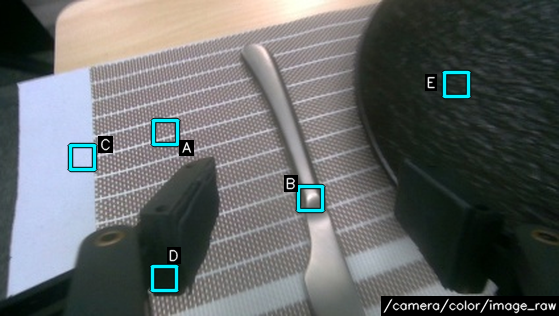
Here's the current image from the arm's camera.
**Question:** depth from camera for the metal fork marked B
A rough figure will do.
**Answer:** Roughly 143 millimetres.

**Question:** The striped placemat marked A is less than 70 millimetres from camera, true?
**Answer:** no

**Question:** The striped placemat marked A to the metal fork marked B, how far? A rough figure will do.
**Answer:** It comes to 88 millimetres.

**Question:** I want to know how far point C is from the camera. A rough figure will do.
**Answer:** Approximately 156 millimetres.

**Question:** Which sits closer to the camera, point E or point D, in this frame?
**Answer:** Point D is in front.

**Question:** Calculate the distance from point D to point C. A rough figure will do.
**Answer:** Around 119 millimetres.

